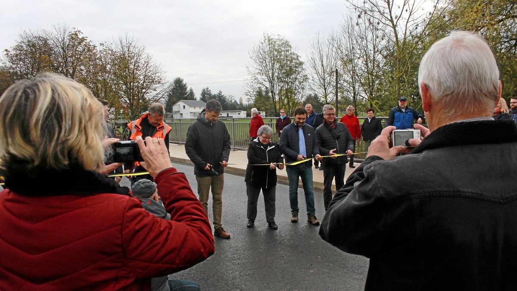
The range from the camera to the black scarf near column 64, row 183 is 1.218 metres.
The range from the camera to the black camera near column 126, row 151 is 1.577 metres.
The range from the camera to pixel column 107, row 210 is 1.215 metres.
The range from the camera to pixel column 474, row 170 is 1.153 metres.
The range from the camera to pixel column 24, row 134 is 1.197 metres.
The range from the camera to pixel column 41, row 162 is 1.193 metres.
